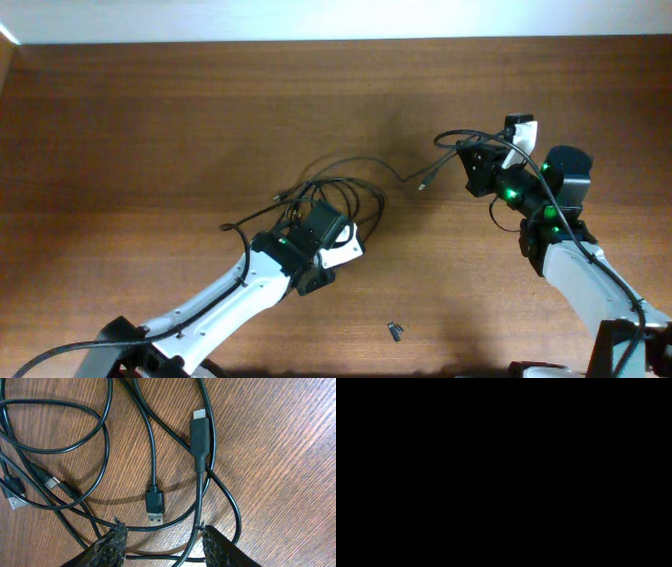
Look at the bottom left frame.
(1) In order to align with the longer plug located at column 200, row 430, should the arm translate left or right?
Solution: Right.
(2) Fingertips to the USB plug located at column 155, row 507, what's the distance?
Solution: 3.6 cm.
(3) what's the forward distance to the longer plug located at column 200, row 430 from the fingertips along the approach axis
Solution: 3.8 cm.
